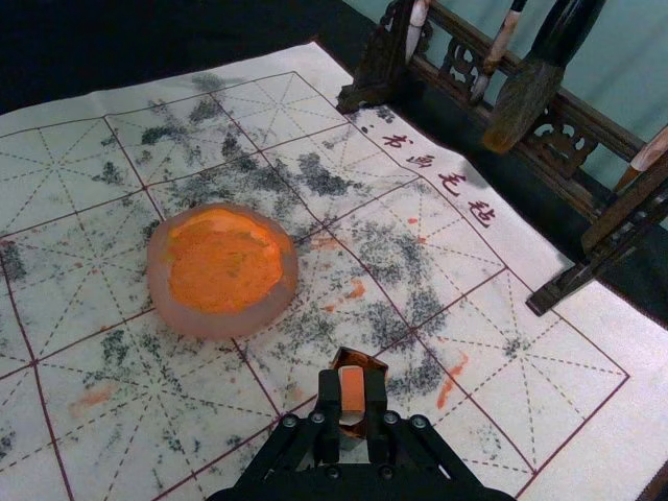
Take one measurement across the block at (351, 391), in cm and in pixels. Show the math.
Physical size ≈ 2.2 cm
Endpoints: (351, 365), (352, 425)
Apparent size = √((352 − 351)² + (425 − 365)²) = 60 px
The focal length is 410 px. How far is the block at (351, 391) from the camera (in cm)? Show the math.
Depth = focal length × physical size / apparent size = 410 × 2.2 / 60 = 15.0 cm
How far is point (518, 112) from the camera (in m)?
0.268
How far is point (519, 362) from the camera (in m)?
0.257
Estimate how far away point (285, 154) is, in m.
0.354
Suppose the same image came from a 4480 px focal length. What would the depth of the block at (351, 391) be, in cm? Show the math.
Depth = focal length × physical size / apparent size = 4480 × 2.2 / 60 = 164.3 cm
